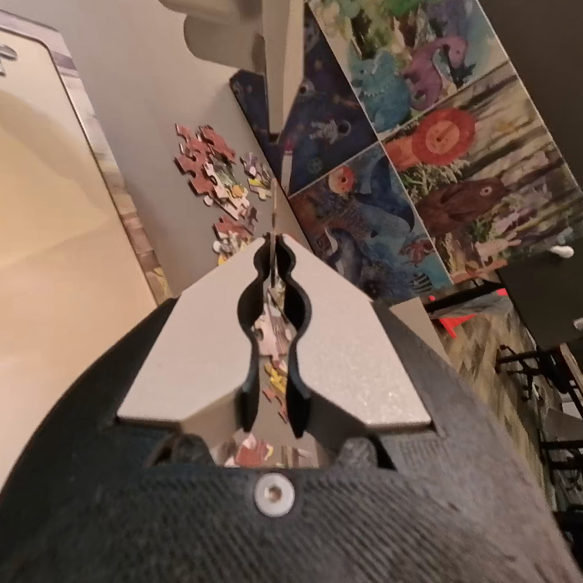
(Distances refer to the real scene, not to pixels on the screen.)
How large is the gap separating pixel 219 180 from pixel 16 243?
0.525ft

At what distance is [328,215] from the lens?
34.5cm

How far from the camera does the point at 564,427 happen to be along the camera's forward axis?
4.13 metres

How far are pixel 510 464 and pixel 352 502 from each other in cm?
3.1

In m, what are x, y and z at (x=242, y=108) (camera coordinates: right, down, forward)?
(-0.055, -0.206, 0.351)

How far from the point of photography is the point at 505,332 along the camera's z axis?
4.77 meters

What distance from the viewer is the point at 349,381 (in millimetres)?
74

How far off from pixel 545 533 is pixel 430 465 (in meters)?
0.02

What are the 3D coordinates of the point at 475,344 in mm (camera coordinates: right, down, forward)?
(1858, 517, 3522)

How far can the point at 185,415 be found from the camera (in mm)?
66

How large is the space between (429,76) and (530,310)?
23.5 centimetres

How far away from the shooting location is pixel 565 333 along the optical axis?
0.33m

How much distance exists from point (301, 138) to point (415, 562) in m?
0.35

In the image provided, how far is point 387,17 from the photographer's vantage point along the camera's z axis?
27.7cm

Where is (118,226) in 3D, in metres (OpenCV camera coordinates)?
(-0.107, -0.040, 0.194)

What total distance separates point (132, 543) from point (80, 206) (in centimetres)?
18.7

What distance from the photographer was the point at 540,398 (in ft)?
15.32

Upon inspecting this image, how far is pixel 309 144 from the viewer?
334 mm
